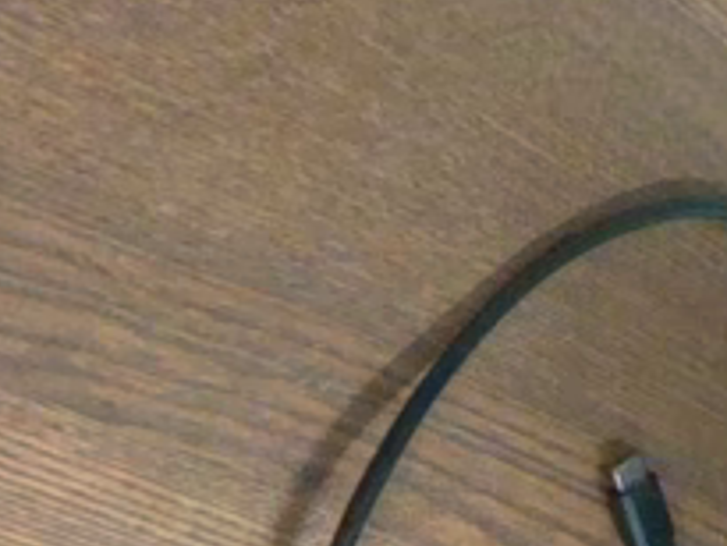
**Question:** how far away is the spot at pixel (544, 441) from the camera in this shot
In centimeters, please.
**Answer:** about 30.6 centimeters

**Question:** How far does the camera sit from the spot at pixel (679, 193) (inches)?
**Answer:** about 13.0 inches

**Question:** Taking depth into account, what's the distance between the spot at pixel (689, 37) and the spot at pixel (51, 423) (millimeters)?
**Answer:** about 207 millimeters

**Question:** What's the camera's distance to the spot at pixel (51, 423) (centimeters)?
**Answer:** about 25.4 centimeters

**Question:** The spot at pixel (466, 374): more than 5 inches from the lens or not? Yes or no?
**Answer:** yes

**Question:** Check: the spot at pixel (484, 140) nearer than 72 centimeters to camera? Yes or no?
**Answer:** yes

